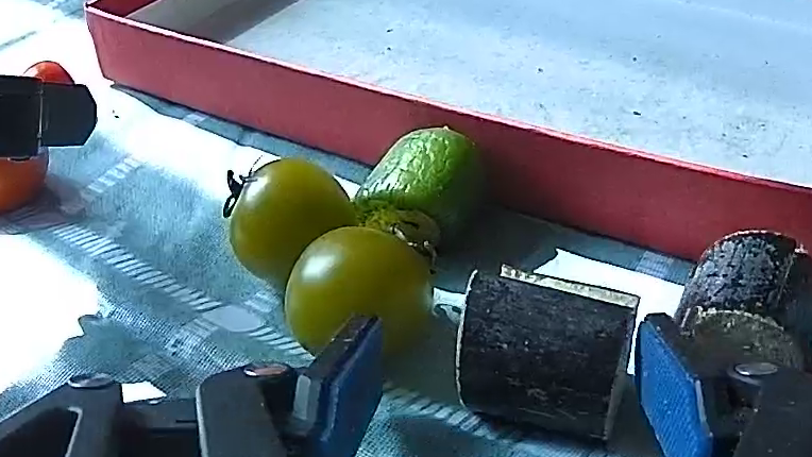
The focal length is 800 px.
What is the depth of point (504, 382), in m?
0.157
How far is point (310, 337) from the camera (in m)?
0.176
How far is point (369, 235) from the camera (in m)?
0.184
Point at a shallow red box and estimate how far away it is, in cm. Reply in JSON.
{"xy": [652, 87], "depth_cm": 30.4}
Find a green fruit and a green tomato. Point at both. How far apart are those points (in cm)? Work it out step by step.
Green fruit: pixel (291, 202), depth ≈ 20.0 cm
Green tomato: pixel (356, 269), depth ≈ 17.7 cm
Offset across the image ≈ 2.5 cm
Depth offset = 20.0 - 17.7 = 2.3 cm
Total distance = √(offset across the image² + depth offset²) = √(2.5² + 2.3²) = 3.4 cm
